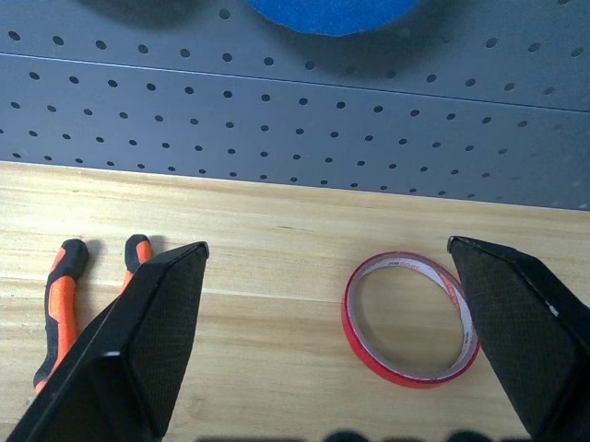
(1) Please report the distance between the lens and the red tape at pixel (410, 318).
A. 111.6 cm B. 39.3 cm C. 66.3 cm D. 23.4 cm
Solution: D
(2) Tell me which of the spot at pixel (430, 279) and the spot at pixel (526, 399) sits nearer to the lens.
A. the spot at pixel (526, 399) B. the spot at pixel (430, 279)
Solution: A
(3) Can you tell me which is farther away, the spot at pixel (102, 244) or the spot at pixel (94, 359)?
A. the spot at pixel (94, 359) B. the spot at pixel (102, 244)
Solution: B
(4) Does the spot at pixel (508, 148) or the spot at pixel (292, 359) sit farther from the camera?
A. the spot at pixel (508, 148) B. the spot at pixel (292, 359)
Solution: A
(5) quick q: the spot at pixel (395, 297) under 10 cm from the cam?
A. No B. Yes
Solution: A
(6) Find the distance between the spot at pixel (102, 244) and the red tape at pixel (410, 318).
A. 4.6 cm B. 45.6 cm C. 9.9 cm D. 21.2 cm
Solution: D
